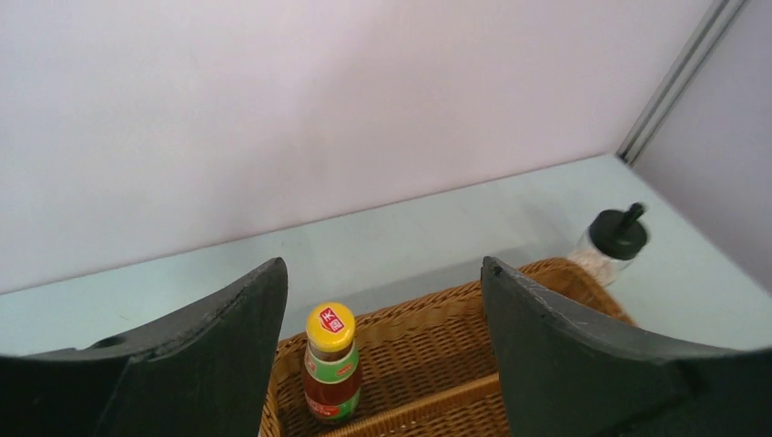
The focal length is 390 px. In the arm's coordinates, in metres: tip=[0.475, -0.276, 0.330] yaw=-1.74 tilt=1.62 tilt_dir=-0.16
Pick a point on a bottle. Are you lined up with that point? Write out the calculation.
Bottle: pixel (332, 364)
Where the gripper would land if lowered vertically: below the image
Error right in the image ≈ -0.030 m
Error up in the image ≈ 0.025 m
Image right, in the arm's axes = (cos(yaw), sin(yaw)) = (cos(-1.74), sin(-1.74)) = (-0.168, -0.986)
Image up, in the arm's axes = (-sin(yaw), cos(yaw)) = (0.986, -0.168)
Move = error right × image right + error up × image up = -0.030 × (-0.168, -0.986) + 0.025 × (0.986, -0.168) = (0.030, 0.025) m
Goal = tip + move = (0.475, -0.276) + (0.030, 0.025) = (0.505, -0.251) m
Distance to move = √(0.030² + 0.025²) = 0.039 m
Lined up (within 0.02 m)? 0.039 ≥ 0.02, so no
